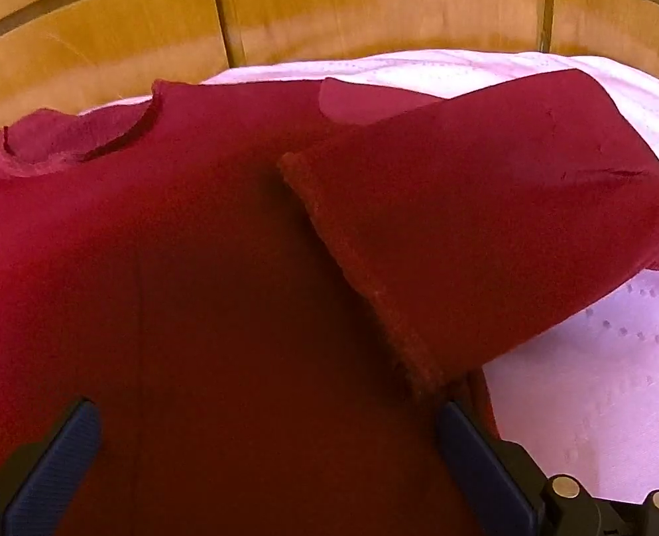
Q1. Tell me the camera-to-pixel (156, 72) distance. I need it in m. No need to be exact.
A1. 0.39

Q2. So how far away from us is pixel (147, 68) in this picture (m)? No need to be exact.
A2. 0.38

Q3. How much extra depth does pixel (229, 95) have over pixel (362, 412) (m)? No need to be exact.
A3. 0.16

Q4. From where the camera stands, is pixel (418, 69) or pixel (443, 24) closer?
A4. pixel (418, 69)

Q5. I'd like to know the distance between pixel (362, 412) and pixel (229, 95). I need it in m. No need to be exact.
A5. 0.24

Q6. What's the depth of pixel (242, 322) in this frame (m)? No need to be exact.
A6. 0.12

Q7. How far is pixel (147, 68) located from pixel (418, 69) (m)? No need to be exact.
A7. 0.28

